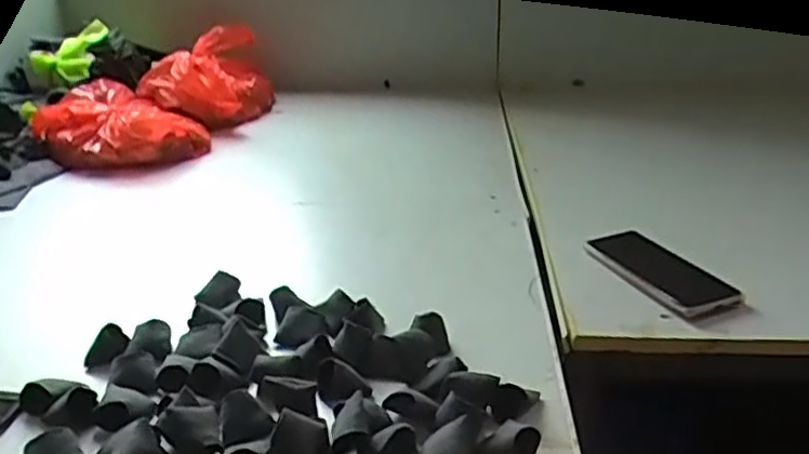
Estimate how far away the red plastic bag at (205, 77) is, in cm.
126.9
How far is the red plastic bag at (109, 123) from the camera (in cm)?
111.1
